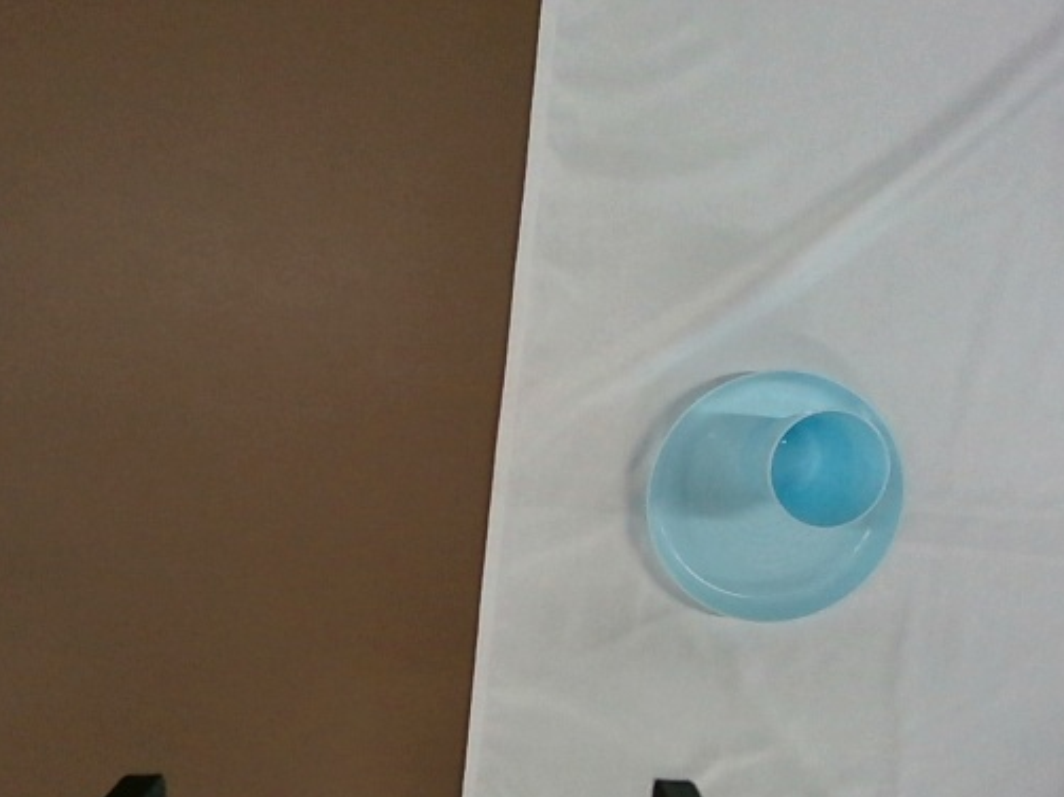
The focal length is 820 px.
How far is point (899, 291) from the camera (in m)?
0.575
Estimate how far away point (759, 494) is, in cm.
59.7
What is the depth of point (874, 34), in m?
0.546
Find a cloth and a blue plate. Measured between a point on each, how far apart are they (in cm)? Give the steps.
Cloth: pixel (842, 189), depth ≈ 56.4 cm
Blue plate: pixel (753, 564), depth ≈ 60.5 cm
Difference in the image plane ≈ 26.6 cm
Depth difference = 60.5 - 56.4 = 4.1 cm
Total distance = sqrt(difference in the image plane^2 + depth difference^2) = sqrt(26.6^2 + 4.1^2) = 26.9 cm
